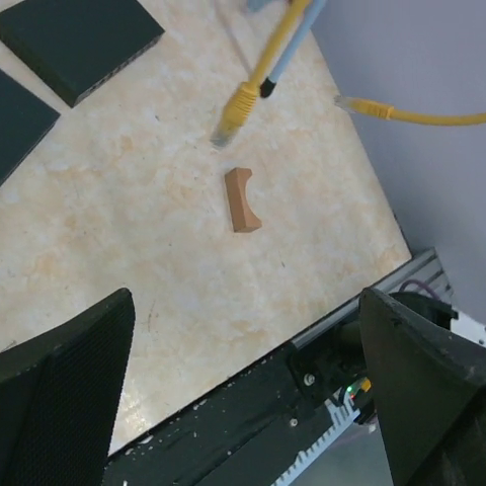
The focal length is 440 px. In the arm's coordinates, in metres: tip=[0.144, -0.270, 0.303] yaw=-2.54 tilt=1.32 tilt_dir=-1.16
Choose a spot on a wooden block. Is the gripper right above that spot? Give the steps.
Wooden block: pixel (247, 223)
Where the gripper would land: (39, 372)
Offset right in the picture: about 0.194 m
Offset up in the picture: about 0.181 m
Picture right, in the arm's axes = (cos(yaw), sin(yaw)) = (cos(-2.54), sin(-2.54)) = (-0.824, -0.566)
Picture up, in the arm's axes = (-sin(yaw), cos(yaw)) = (0.566, -0.824)
Move = offset right * picture right + offset up * picture up = 0.194 * (-0.824, -0.566) + 0.181 * (0.566, -0.824) = (-0.057, -0.259) m
Target = tip + move = (0.144, -0.270) + (-0.057, -0.259) = (0.087, -0.529) m
Distance to move = sqrt((-0.057)^2 + (-0.259)^2) = 0.265 m
Lined up (within 0.02 m)? 0.265 >= 0.02, so no
